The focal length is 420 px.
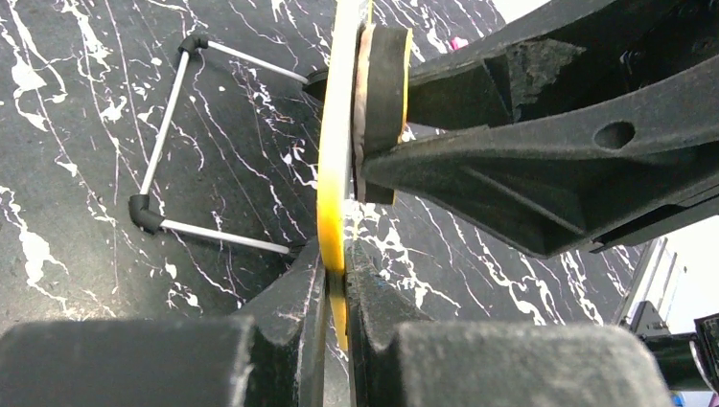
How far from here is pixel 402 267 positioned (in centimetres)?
35.0

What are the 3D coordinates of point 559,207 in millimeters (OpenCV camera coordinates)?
(67, 1, 142)

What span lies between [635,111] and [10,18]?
1.069 ft

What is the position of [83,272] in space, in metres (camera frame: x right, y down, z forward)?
(-0.148, 0.037, 0.215)

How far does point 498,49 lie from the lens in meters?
0.144

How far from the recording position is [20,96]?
227mm

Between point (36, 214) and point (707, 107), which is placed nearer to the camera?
point (707, 107)

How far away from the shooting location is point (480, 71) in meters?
0.149

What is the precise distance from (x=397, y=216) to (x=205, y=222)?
0.169 metres

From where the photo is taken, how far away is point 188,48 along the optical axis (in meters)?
0.306

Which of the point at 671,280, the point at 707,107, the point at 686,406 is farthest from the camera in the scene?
the point at 671,280

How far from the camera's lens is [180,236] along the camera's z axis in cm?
25.3

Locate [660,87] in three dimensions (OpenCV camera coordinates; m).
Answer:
(0.077, -0.030, 0.107)

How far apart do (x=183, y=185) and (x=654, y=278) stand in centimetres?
68.1

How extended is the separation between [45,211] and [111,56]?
0.384 feet

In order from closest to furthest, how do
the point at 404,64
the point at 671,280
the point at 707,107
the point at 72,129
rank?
the point at 707,107 < the point at 404,64 < the point at 72,129 < the point at 671,280

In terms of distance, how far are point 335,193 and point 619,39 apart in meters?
0.115

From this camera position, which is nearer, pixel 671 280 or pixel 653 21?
pixel 653 21

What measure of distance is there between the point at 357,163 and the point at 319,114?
0.225 metres

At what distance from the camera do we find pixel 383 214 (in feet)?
1.186

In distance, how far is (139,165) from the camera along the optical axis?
0.253 meters

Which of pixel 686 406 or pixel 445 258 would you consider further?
pixel 686 406

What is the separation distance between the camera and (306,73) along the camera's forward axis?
0.371 metres
